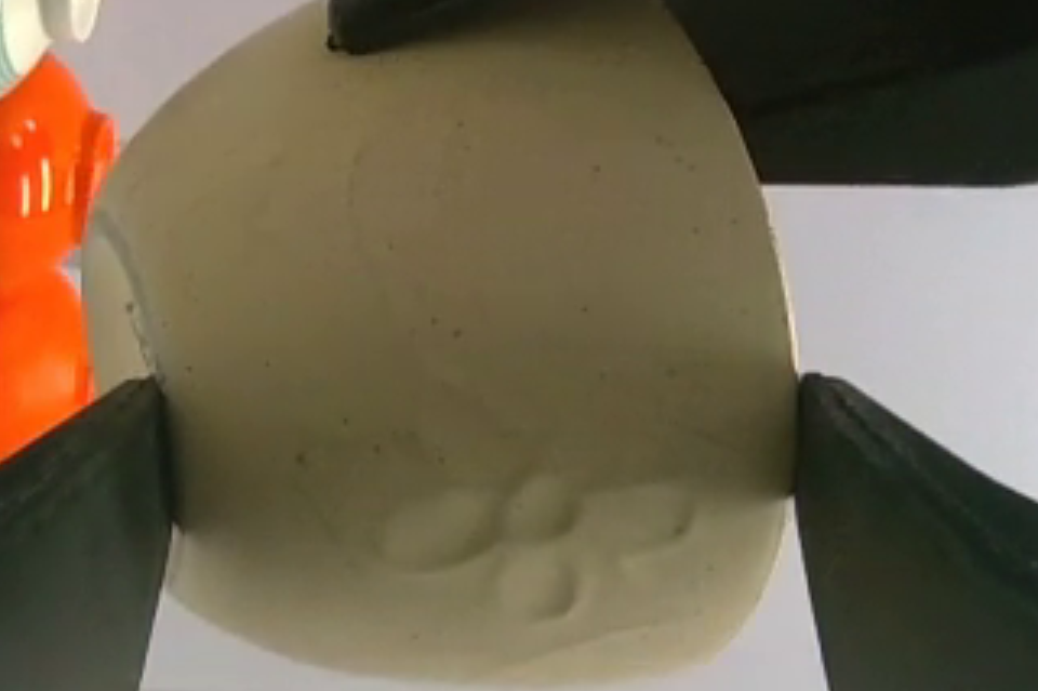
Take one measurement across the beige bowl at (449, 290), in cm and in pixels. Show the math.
Actual size ≈ 7.4 cm
Edge pixels: (400, 54), (490, 684)
Size in pixels = √((490 - 400)² + (684 - 54)²) = 636 px
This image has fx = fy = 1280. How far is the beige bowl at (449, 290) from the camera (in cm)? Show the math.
Distance = focal length · actual size / size in pixels = 1280 · 7.4 / 636 = 14.9 cm
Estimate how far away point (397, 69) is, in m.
0.14
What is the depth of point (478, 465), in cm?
13.7
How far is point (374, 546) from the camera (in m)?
0.14
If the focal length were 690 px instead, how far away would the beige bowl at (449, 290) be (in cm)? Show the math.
Distance = focal length · actual size / size in pixels = 690 · 7.4 / 636 = 8.0 cm
